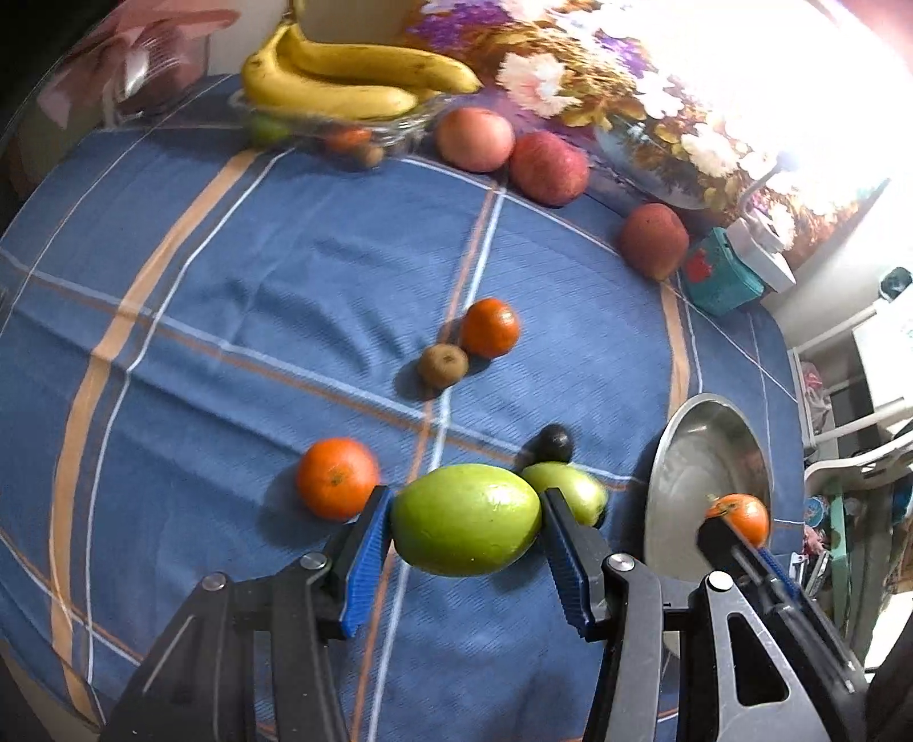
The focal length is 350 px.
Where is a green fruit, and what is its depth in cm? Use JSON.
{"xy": [464, 519], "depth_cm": 9.6}
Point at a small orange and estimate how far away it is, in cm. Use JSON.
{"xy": [337, 475], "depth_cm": 14.8}
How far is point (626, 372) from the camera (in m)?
0.259
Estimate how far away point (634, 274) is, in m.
0.307
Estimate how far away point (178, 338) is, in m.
0.160
